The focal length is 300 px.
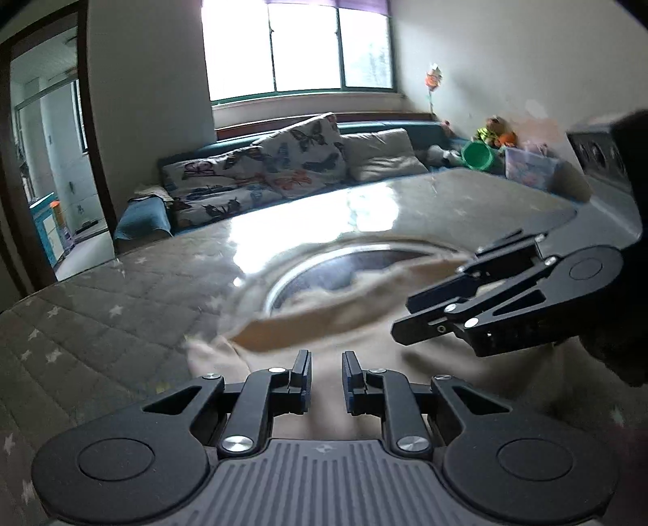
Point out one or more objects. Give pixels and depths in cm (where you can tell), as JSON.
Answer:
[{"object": "doorway", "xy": [45, 170]}, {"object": "cream garment", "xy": [348, 336], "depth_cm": 22.9}]

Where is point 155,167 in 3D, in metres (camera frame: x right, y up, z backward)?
(-1.089, 0.755, -1.597)

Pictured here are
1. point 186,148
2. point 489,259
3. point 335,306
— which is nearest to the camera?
point 489,259

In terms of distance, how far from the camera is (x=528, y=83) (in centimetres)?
151.6

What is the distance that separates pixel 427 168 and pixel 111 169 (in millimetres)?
2238

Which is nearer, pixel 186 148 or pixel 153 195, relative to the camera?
pixel 153 195

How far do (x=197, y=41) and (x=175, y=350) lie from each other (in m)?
2.06

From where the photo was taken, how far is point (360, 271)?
332 mm

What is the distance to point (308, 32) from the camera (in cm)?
214.7

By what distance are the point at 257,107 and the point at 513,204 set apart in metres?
2.38

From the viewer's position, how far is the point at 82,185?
2.95 meters

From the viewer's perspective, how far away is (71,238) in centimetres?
265.1

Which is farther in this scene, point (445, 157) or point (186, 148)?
point (445, 157)

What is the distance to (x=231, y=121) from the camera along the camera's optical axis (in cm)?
217.2

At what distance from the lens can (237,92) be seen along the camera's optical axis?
2.21 metres

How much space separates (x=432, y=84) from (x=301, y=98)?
1.18 metres

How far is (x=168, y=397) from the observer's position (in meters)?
0.08

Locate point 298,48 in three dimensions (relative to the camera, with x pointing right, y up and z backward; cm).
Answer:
(-26.5, 224.2, -220.5)
